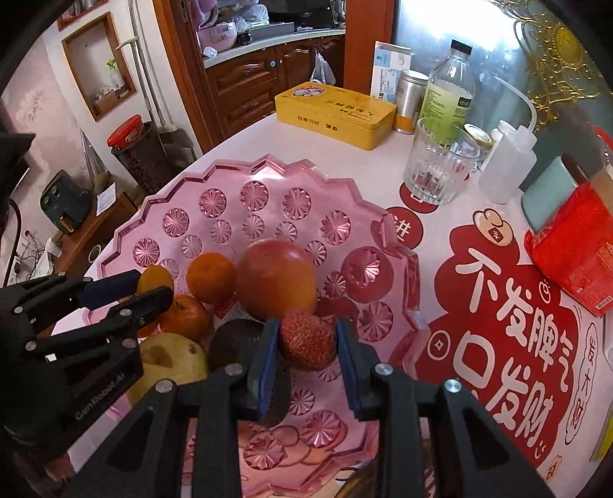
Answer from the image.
The Euclidean distance from the surface at (136,189) to the surface at (178,161) measures 29.6 centimeters.
From where the picture was taken, the surface at (477,363) is about 17.2 centimeters away.
In camera coordinates, the surface at (215,126) has a depth of 90.1 centimeters.
The surface at (304,259) is at a depth of 16.5 centimeters.
In this photo, of the surface at (455,150) and the surface at (210,251), the one closer to the camera is the surface at (210,251).
Seen from the camera, the surface at (178,161) lies at a depth of 109.2 centimeters.
